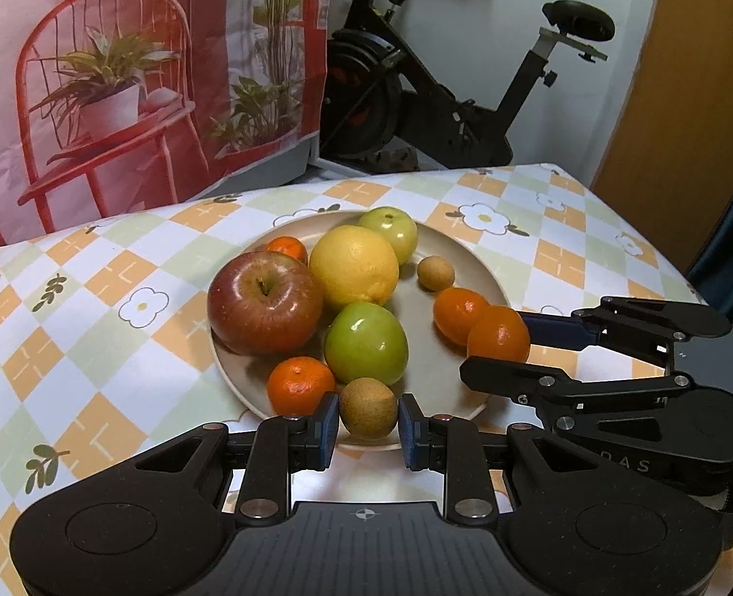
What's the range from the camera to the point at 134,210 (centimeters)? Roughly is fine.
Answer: The point at 134,210 sits about 70 centimeters away.
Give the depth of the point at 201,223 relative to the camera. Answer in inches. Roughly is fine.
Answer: Looks like 13 inches.
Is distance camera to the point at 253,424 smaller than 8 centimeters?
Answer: no
